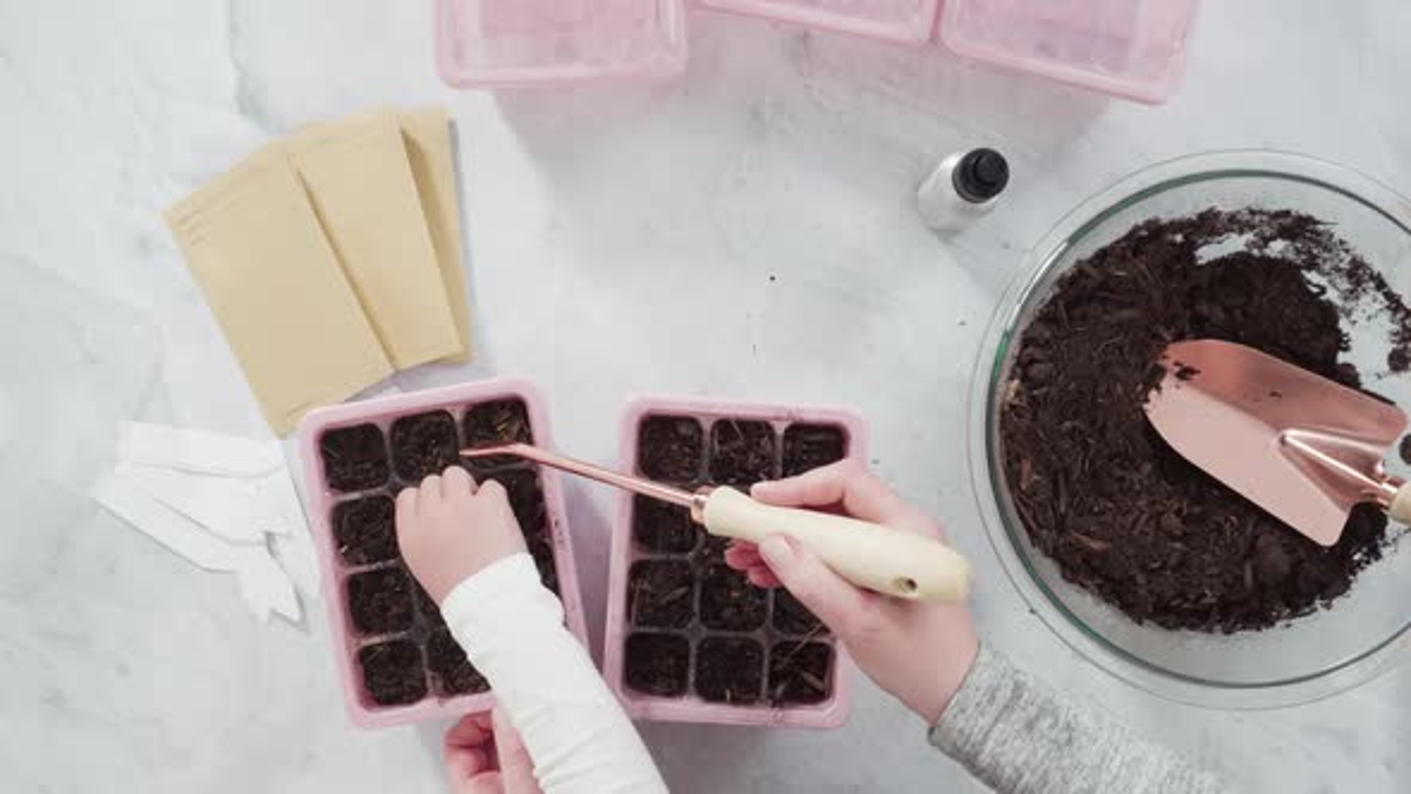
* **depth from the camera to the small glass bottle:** 0.89 metres
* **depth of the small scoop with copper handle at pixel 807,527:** 0.73 metres
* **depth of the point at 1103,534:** 0.87 metres
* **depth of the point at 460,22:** 0.91 metres
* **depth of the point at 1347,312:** 0.88 metres
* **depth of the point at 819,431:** 0.87 metres
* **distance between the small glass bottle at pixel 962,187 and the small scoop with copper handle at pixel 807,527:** 0.26 metres
